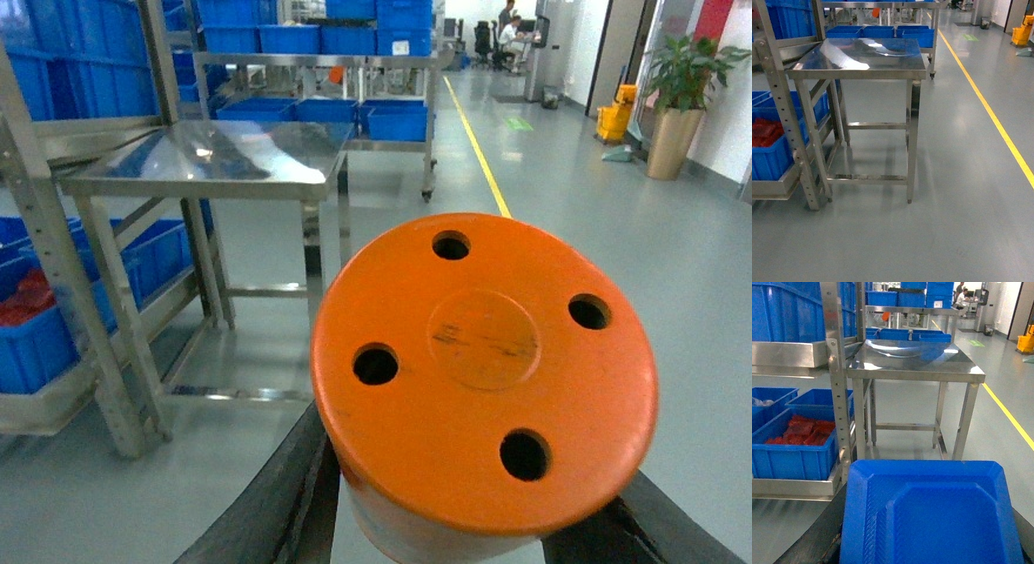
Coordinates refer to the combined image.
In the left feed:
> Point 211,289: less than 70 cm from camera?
Nope
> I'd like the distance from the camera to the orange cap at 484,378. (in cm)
The orange cap at 484,378 sits about 6.3 cm away.
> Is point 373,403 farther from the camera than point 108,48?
Nope
